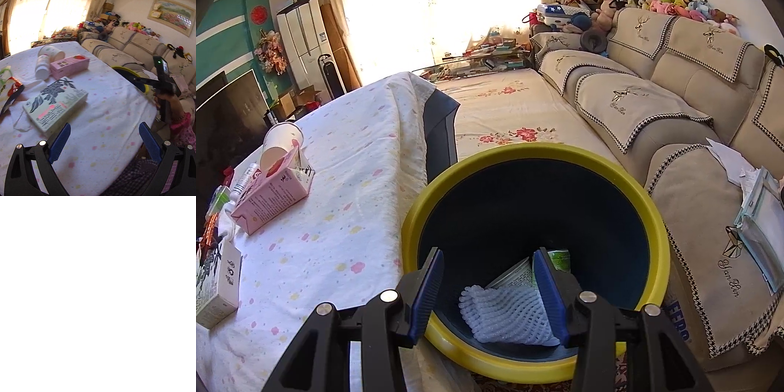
the tipped paper cup seen at (52, 52) / the pink carton seen at (70, 66) distance: 10.0 cm
further back: the white bottle seen at (42, 68) or the tipped paper cup seen at (52, 52): the tipped paper cup
farther from camera (the spot at (105, 49) vs the pink carton seen at (70, 66)): the spot at (105, 49)
